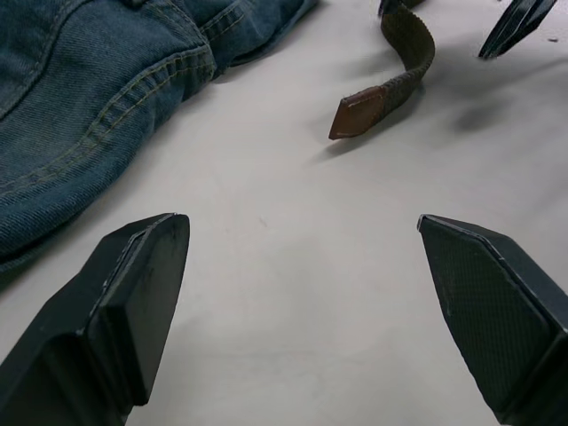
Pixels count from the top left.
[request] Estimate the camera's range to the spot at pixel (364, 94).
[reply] 197 mm.
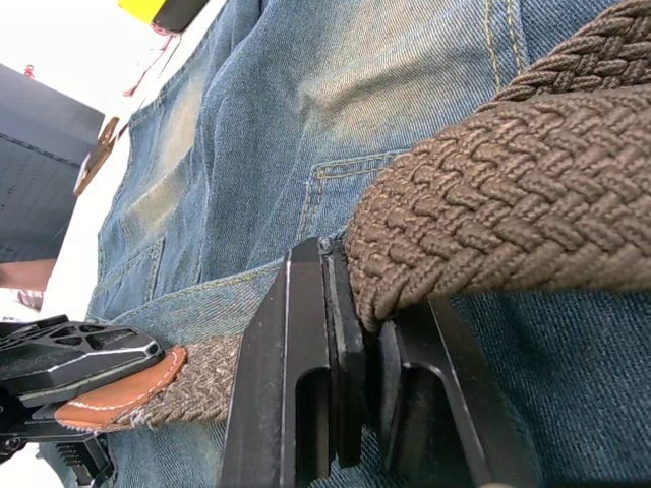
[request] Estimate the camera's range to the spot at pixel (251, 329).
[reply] 66 mm.
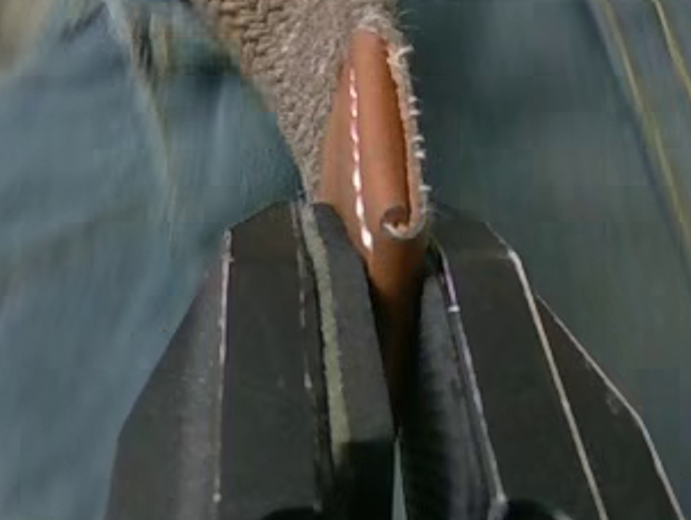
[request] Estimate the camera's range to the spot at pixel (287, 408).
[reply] 62 mm.
